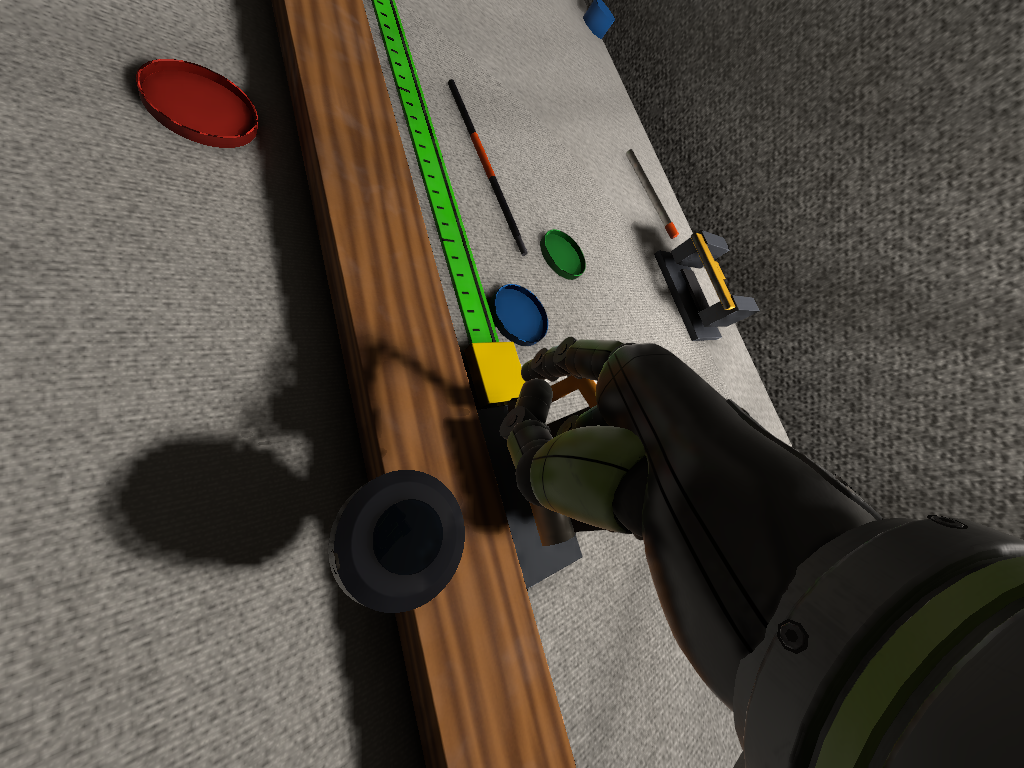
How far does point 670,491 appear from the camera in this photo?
7.9 cm

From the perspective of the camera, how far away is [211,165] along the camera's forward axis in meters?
0.423

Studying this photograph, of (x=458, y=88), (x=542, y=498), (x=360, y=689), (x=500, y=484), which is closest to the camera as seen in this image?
(x=542, y=498)

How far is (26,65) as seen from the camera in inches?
14.10

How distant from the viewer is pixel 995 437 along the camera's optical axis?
0.961 metres

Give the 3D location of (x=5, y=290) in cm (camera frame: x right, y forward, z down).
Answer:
(-40.7, 29.7, -7.5)

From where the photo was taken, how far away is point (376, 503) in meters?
0.273

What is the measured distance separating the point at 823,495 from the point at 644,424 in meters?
0.040

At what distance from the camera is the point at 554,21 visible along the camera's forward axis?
1.194 meters

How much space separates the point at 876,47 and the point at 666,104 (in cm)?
65.8

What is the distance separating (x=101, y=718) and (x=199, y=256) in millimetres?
386

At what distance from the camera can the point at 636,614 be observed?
0.536 meters

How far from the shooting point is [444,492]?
0.307 m

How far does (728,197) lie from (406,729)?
1729mm

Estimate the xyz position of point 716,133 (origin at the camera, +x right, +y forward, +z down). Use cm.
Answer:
(77.7, 140.5, -95.2)

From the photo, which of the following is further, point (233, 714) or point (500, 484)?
point (500, 484)

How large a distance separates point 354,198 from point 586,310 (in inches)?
17.69

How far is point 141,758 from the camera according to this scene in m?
0.255

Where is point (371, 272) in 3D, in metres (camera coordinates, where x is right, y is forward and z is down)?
(-0.160, 0.421, -0.127)

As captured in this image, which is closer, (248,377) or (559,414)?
(248,377)

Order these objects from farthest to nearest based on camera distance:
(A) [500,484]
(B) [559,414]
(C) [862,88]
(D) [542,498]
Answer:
1. (C) [862,88]
2. (B) [559,414]
3. (A) [500,484]
4. (D) [542,498]

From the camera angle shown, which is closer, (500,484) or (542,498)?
(542,498)

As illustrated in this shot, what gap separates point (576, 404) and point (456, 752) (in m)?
0.443
